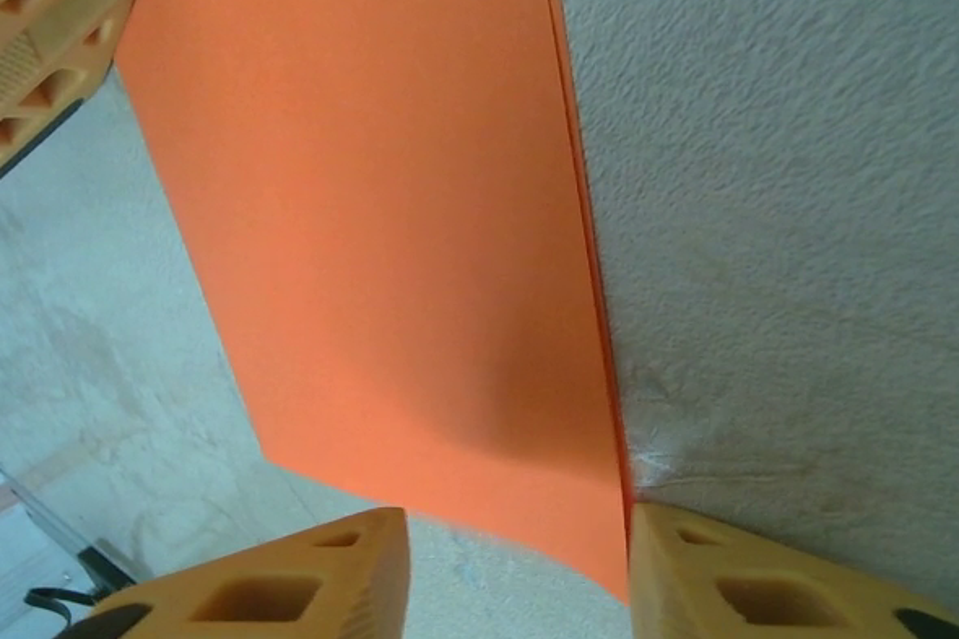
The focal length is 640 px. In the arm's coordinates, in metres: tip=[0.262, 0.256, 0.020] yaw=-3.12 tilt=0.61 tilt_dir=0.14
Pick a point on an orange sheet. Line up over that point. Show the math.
Orange sheet: pixel (348, 88)
Going straight down, the gripper lands at: (558, 491)
Error right in the picture ≈ -0.035 m
Error up in the picture ≈ 0.058 m
Picture right, in the arm's axes = (cos(yaw), sin(yaw)) = (cos(-3.12), sin(-3.12)) = (-1.000, -0.022)
Picture up, in the arm's axes = (-sin(yaw), cos(yaw)) = (0.022, -1.000)
Move = error right × picture right + error up × picture up = -0.035 × (-1.000, -0.022) + 0.058 × (0.022, -1.000) = (0.036, -0.057) m
Goal = tip + move = (0.262, 0.256) + (0.036, -0.057) = (0.298, 0.199) m
Length of the move = √(0.036² + (-0.057)²) = 0.067 m
Lined up before the move (within 0.02 m)? 0.067 ≥ 0.02, so no
